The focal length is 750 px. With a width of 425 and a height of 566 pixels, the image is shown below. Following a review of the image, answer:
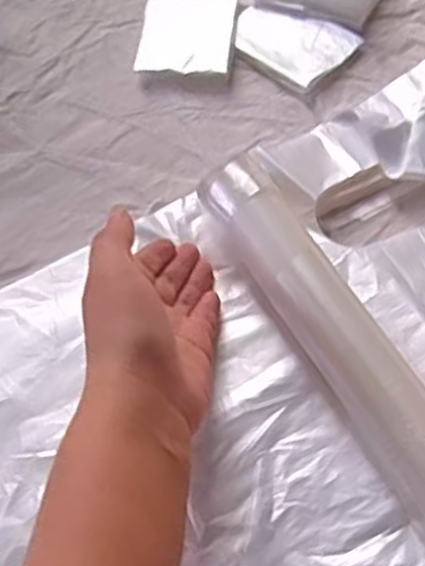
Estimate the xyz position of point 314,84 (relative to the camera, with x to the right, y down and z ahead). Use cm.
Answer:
(7.0, -13.3, 52.1)

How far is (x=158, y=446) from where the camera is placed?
0.987 ft

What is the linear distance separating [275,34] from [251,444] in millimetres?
300

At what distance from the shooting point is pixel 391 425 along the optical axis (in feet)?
1.192

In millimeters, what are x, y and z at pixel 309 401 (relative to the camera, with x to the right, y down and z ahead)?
(53, 65, 401)

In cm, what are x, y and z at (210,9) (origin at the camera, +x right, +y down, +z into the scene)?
(0.0, -19.1, 55.7)

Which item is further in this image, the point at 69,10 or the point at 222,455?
the point at 69,10

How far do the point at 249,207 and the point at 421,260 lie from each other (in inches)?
4.18

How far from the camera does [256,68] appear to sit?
21.02 inches

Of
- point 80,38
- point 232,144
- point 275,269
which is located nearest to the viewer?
point 275,269

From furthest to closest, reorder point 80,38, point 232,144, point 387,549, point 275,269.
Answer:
point 80,38 → point 232,144 → point 275,269 → point 387,549

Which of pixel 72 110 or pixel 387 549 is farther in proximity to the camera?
pixel 72 110

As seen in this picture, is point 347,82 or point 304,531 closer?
point 304,531

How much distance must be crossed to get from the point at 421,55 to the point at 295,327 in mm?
245

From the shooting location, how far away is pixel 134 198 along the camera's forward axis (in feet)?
1.592

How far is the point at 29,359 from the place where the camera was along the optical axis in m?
0.419

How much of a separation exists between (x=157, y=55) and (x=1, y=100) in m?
0.109

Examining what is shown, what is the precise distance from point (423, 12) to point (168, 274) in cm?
29.1

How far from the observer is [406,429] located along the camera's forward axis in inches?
14.16

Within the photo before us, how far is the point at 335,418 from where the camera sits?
396 millimetres

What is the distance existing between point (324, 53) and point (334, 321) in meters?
0.225

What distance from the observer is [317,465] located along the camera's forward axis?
38.5cm

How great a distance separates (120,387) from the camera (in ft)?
0.998
